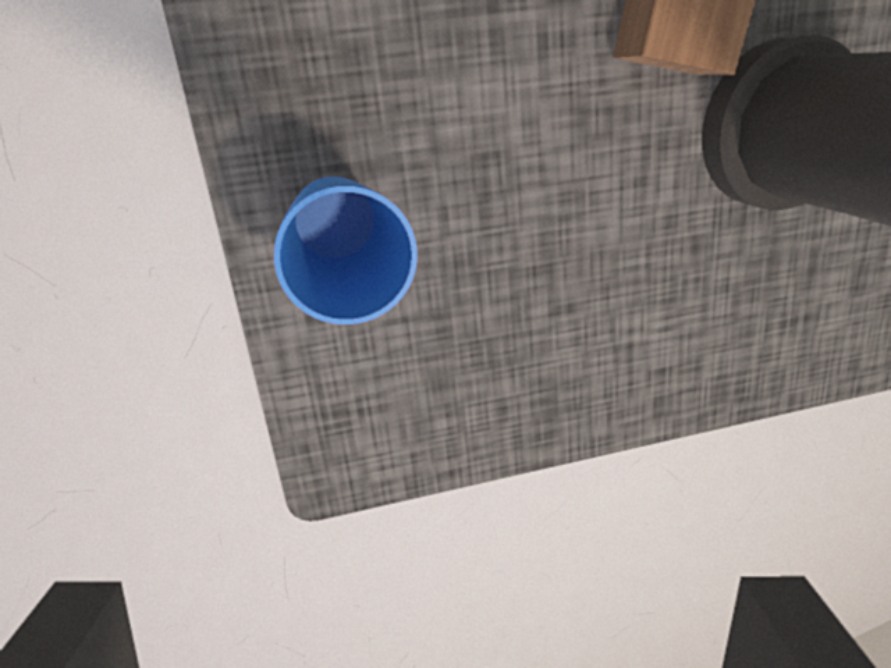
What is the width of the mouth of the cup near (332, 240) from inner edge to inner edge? 2 inches
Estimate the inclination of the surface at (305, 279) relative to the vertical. 5 deg
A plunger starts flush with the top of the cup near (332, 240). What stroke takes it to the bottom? 3 inches
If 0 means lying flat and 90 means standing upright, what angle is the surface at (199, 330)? 0 deg
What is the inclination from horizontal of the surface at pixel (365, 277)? 85 deg
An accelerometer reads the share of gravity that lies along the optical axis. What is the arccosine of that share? 25 deg
